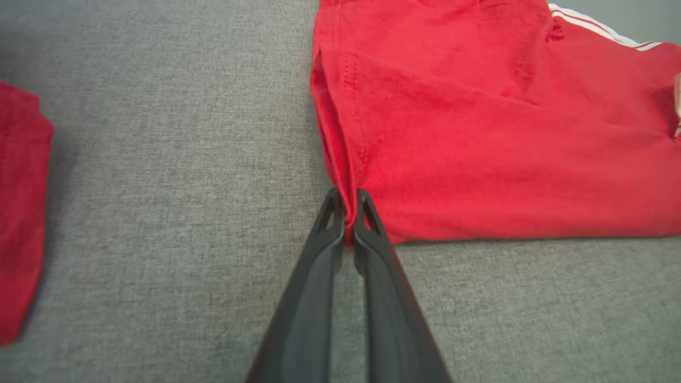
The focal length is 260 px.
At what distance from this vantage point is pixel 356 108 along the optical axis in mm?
136

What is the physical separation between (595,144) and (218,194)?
0.214m

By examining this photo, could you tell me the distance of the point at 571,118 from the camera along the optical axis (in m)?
0.159

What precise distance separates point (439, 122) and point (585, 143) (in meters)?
0.095

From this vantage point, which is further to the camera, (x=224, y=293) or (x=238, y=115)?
(x=238, y=115)

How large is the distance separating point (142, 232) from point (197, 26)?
0.428 feet

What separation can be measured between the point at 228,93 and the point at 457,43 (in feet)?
0.527

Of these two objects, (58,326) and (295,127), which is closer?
(58,326)

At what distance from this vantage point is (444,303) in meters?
0.104

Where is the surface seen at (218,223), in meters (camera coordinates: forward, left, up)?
(0.103, 0.048, -0.016)

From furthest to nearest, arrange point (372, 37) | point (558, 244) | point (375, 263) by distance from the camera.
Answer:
point (372, 37), point (558, 244), point (375, 263)

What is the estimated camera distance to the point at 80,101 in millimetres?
119

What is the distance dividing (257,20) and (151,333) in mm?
178

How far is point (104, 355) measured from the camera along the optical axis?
7.9 cm

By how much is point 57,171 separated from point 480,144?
19.7 centimetres

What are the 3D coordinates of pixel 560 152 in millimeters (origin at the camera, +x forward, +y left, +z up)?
(144, -126, 17)

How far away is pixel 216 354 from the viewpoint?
0.280ft

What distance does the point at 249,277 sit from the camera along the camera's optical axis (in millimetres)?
96

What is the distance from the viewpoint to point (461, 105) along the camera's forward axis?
0.490 ft

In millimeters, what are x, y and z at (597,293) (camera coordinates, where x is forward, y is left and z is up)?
(116, -122, -53)

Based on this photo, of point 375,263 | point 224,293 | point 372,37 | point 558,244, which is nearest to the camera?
point 375,263

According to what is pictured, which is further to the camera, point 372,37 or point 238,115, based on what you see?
point 372,37

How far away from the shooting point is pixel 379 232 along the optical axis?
0.272 ft
